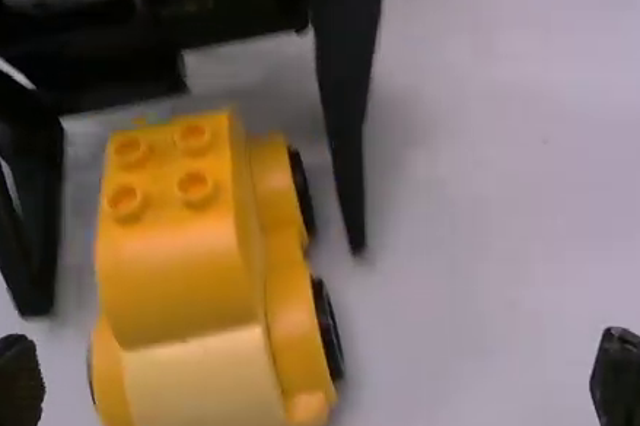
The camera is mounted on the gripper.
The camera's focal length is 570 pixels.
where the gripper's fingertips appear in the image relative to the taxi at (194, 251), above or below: below
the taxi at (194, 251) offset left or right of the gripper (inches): left by 1.0
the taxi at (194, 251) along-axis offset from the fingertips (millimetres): 32
